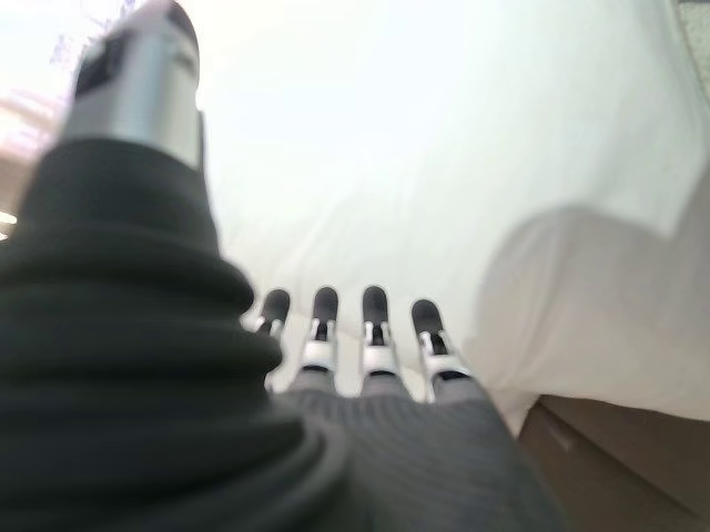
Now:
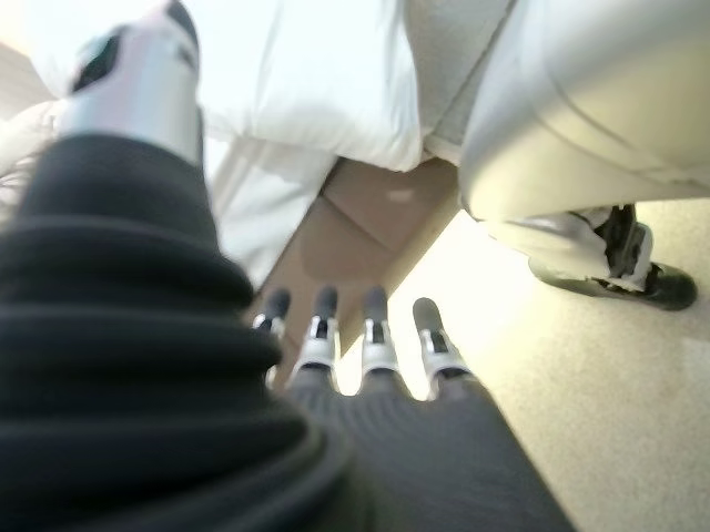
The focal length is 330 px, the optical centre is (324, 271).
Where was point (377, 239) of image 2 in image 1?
[658, 497]
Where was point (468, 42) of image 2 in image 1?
out of view
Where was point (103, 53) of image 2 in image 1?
on the gripper
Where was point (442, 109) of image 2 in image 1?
out of view
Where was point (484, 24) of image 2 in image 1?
out of view
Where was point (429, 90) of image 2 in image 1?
out of view
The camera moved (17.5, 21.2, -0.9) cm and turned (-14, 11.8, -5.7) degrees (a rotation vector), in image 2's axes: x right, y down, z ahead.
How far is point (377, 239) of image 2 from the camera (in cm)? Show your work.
In image 1: (658, 497)
Lens distortion: too large to triangulate
Estimated depth ~ 44.8 cm
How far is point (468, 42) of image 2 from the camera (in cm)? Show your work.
In image 1: out of view, so can't triangulate
Estimated depth ~ 33.4 cm
